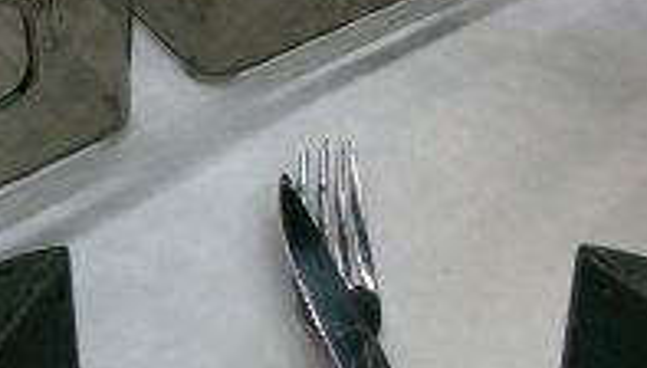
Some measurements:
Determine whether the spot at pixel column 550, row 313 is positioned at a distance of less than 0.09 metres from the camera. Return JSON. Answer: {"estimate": false}
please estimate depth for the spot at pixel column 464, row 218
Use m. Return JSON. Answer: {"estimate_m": 0.225}
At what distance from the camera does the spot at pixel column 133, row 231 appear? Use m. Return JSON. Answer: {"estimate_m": 0.193}
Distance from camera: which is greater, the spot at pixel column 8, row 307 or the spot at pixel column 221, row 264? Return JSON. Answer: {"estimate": "spot at pixel column 221, row 264"}
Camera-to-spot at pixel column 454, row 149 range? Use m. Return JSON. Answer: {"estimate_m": 0.244}
